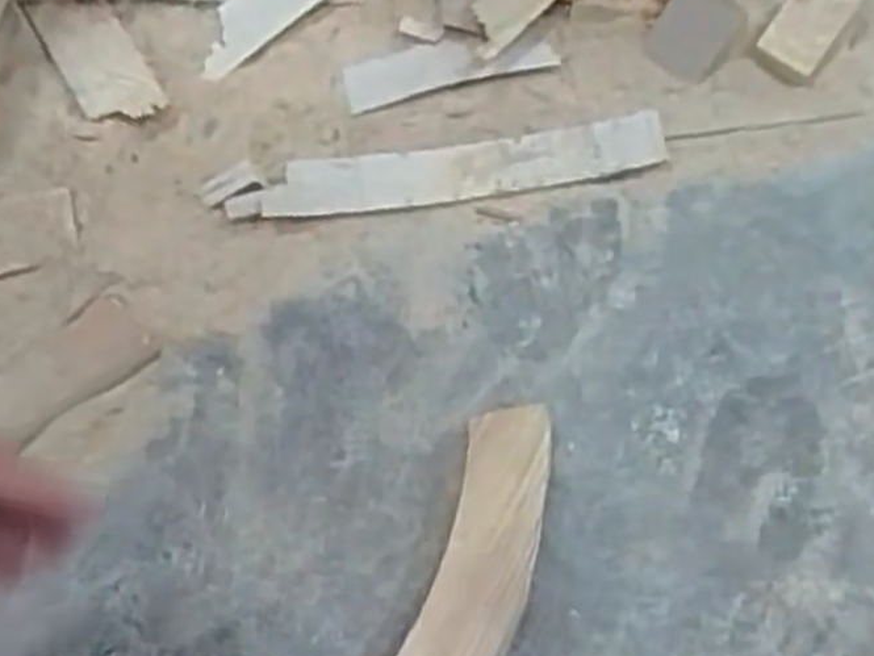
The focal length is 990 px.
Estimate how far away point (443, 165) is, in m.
0.631
